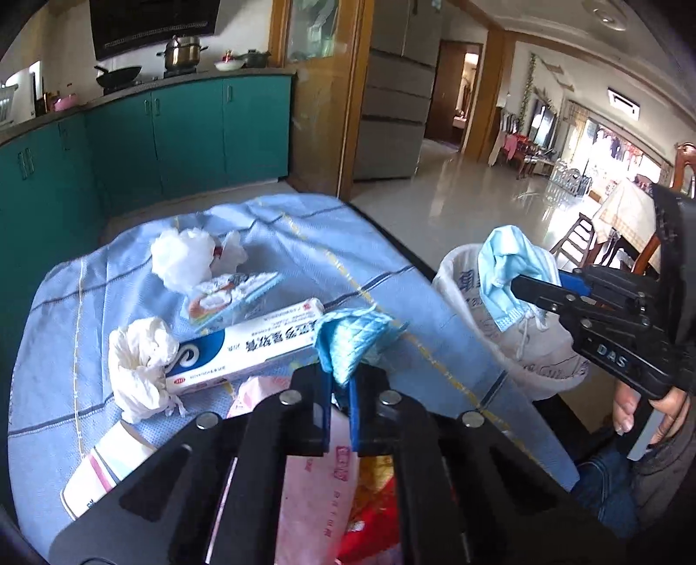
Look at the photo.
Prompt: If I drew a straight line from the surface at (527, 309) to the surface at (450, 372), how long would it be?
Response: Roughly 8.2cm in a straight line.

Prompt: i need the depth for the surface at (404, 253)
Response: It's about 123.3cm away.

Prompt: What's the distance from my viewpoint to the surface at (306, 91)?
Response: Approximately 125.3cm.

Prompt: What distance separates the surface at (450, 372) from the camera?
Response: That's 19.7cm.

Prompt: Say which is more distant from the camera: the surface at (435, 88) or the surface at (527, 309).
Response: It would be the surface at (435, 88).

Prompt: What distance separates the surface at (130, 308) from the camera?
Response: Maybe 19.9cm.

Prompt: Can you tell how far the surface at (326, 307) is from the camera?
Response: About 24.0cm.

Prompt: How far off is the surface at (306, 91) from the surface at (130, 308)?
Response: 152.7cm or so.

